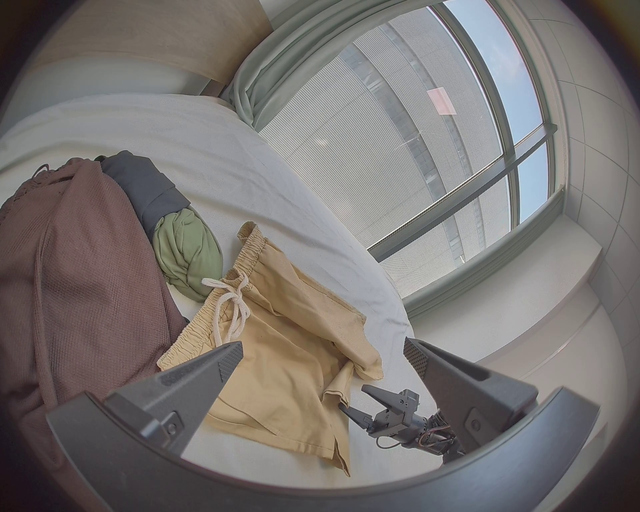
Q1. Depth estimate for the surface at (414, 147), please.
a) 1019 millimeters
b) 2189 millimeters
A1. a

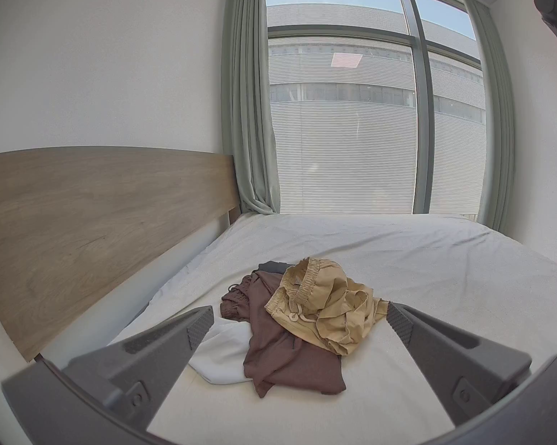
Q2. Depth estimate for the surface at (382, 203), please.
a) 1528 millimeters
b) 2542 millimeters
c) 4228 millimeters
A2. a

